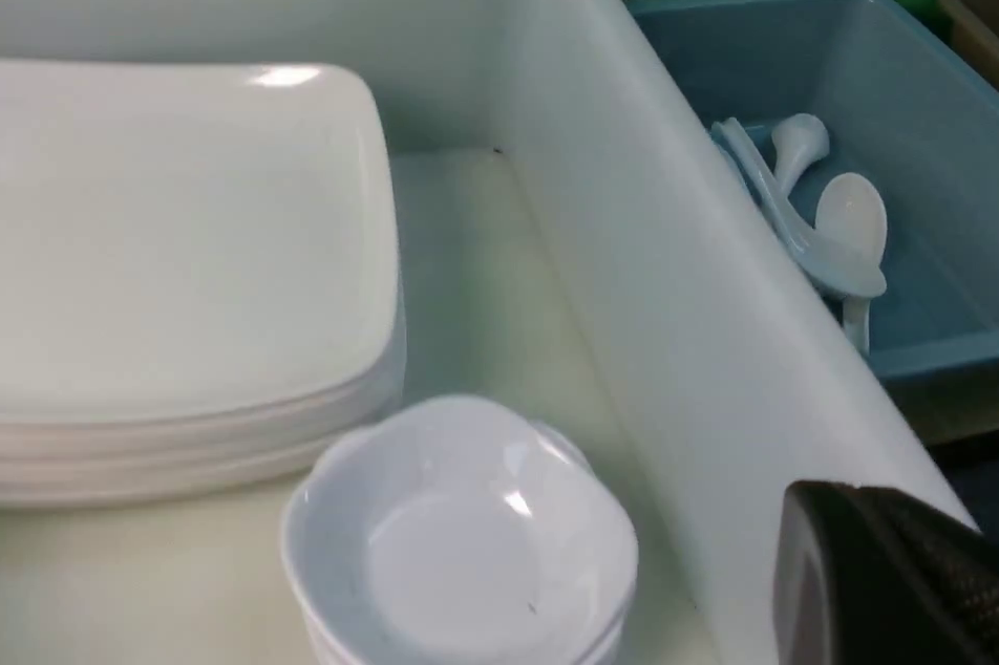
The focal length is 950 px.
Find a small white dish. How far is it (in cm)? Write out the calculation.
Position in the image: (463, 542)
Endpoints: (282, 530), (633, 530)
Apparent size = 633 - 282 = 351 px
True size ≈ 13.4 cm
Depth = focal length * true size / apparent size = 950 * 13.4 / 351 = 36.3 cm
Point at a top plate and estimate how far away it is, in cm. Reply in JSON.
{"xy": [112, 259], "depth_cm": 42.3}
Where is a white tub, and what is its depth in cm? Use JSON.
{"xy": [616, 306], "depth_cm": 46.5}
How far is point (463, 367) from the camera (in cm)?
48.1
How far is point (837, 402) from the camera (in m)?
0.32
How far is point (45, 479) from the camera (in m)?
0.38
